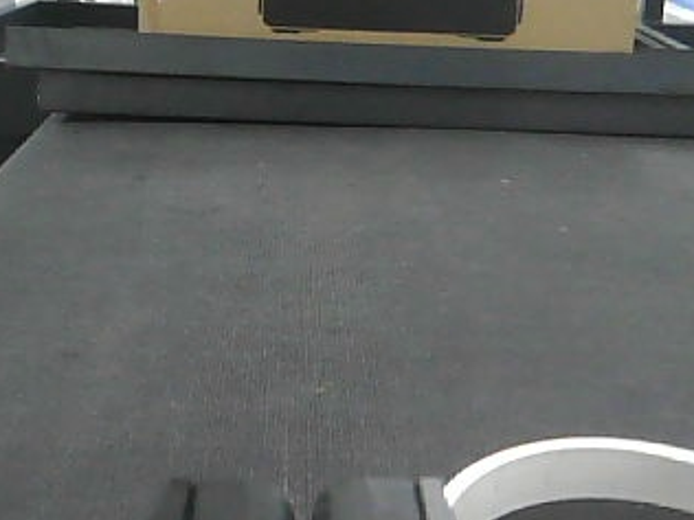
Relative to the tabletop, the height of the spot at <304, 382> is 0 mm.
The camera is 241 mm above the tabletop.
